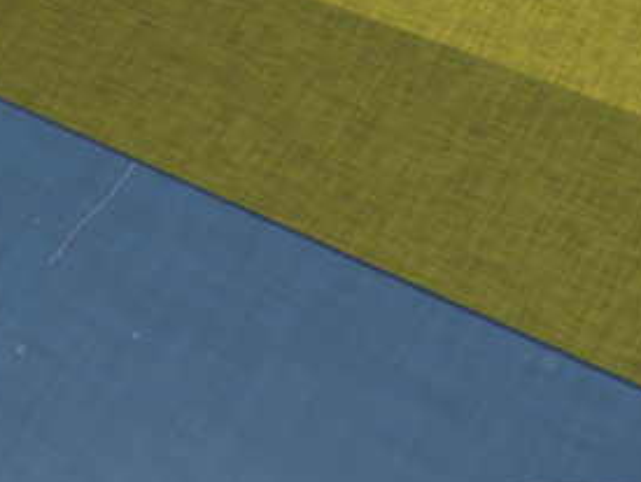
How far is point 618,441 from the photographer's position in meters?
0.21

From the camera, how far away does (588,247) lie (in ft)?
2.88

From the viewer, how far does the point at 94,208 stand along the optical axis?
0.27 m

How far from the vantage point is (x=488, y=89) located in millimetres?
976

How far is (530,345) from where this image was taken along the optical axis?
222 mm

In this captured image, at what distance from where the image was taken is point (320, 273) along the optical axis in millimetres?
244
